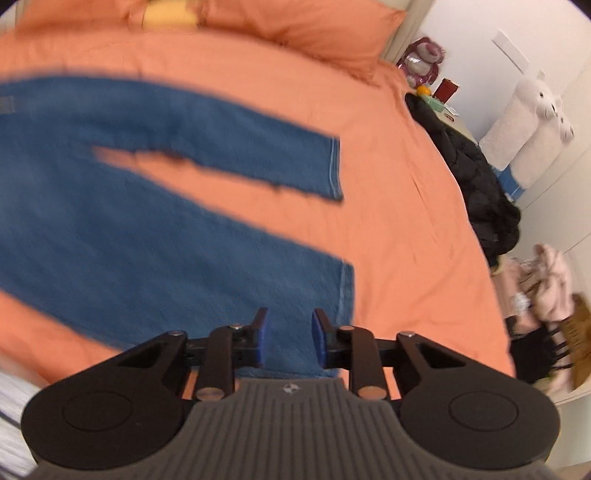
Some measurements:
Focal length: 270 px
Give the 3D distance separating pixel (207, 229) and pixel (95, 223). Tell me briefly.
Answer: Just about 11.1 centimetres.
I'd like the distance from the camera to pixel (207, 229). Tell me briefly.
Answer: Roughly 24.1 centimetres from the viewpoint.
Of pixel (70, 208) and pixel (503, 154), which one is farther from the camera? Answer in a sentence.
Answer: Pixel (503, 154) lies farther out.
